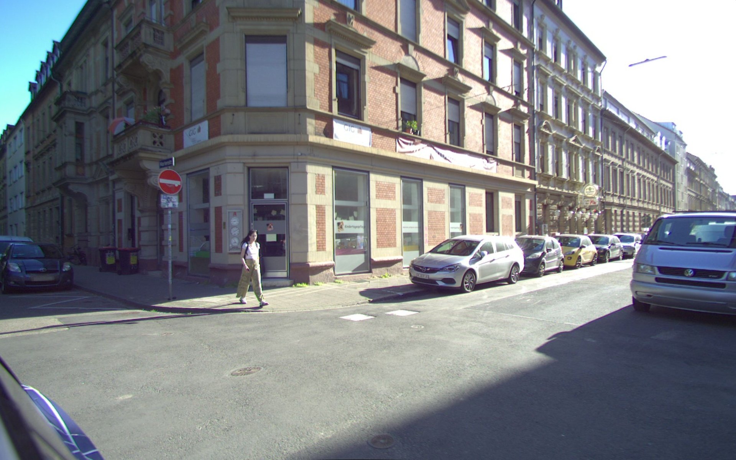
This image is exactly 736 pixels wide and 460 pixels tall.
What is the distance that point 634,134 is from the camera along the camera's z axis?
39059 millimetres

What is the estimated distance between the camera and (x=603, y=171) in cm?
3154

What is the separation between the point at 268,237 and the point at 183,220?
3651 mm

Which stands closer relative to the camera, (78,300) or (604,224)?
(78,300)

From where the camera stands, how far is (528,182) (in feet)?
70.8

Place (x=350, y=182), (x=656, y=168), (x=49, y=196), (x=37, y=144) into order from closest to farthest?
1. (x=350, y=182)
2. (x=49, y=196)
3. (x=37, y=144)
4. (x=656, y=168)

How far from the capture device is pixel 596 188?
25567mm

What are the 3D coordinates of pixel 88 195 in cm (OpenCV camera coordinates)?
(-1452, -169, 2030)

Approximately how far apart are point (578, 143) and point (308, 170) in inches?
940

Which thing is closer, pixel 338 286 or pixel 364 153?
pixel 338 286

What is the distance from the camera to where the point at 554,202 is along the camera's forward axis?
2403 centimetres

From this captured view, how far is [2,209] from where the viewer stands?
42.0m

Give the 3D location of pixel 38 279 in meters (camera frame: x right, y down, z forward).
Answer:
(-9.50, 1.46, 11.24)

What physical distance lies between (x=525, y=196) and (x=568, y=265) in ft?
17.1

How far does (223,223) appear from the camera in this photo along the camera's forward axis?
1111 centimetres

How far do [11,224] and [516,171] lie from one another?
4740 cm

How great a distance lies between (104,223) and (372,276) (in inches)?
589

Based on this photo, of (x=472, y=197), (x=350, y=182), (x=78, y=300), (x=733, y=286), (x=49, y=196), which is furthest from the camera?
(x=49, y=196)

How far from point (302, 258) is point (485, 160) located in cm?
1123

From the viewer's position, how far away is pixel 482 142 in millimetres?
18231

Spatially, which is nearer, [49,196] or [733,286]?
[733,286]

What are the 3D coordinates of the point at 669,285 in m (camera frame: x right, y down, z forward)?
(4.96, 0.89, 6.17)

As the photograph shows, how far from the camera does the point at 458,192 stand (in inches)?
678
